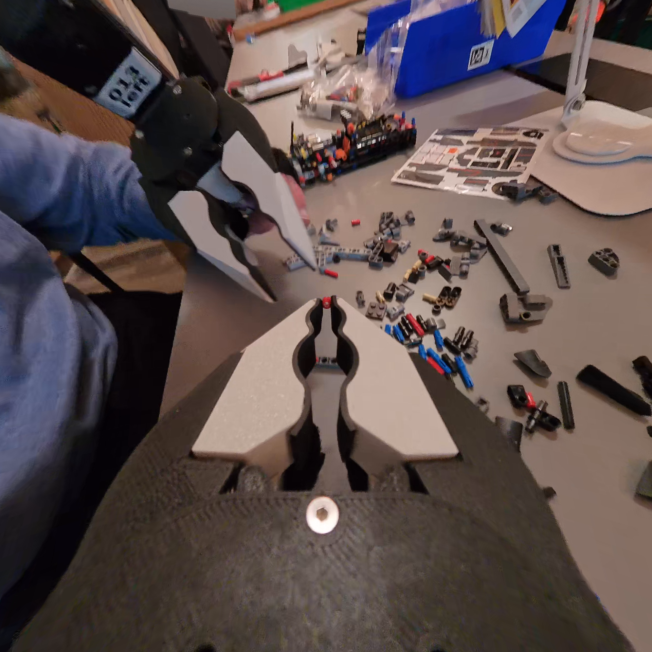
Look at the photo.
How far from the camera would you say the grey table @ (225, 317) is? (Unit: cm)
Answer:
Around 28.5 cm.
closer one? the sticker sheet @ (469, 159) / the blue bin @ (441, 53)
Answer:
the sticker sheet
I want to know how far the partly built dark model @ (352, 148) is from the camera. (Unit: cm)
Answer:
I'd say 39.4 cm.
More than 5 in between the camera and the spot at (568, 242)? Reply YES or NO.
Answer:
YES
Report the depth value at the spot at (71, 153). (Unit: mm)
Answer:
I'd estimate 314 mm.
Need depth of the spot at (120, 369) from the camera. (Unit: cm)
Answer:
About 34.3 cm from the camera.
